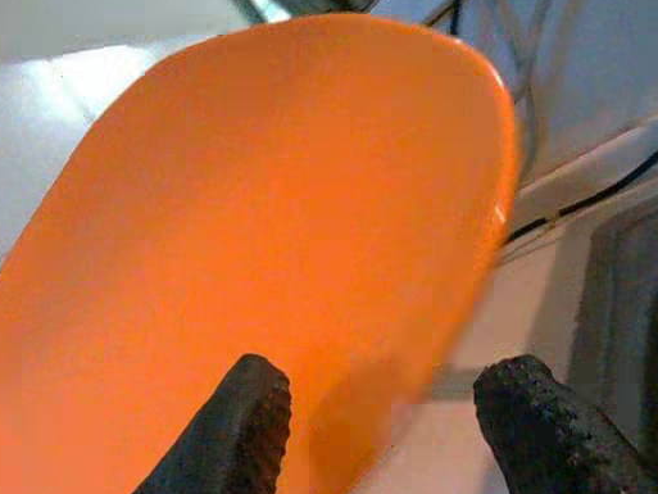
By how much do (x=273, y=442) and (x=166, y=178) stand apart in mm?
171

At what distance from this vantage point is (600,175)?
39.9 cm

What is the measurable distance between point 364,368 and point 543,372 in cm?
4.5

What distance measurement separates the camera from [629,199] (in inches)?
14.77

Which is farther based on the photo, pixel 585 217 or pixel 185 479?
pixel 585 217

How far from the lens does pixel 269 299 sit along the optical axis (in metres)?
0.163

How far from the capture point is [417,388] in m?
0.110

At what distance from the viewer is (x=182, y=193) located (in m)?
0.222

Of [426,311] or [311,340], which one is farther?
[311,340]

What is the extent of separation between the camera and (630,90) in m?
0.368

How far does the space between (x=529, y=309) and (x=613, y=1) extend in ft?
0.714

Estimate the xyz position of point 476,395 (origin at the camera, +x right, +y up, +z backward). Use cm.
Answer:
(2.9, -2.9, -9.9)

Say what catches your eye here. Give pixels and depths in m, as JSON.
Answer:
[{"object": "plate", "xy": [261, 234], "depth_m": 0.181}]

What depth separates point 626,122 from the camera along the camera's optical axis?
0.380 metres

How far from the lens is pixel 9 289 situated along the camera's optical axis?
0.253 meters

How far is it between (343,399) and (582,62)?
1.164 ft

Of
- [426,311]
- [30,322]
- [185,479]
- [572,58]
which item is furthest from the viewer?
[572,58]

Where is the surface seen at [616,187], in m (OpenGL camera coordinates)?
(0.224, 0.046, -0.392)
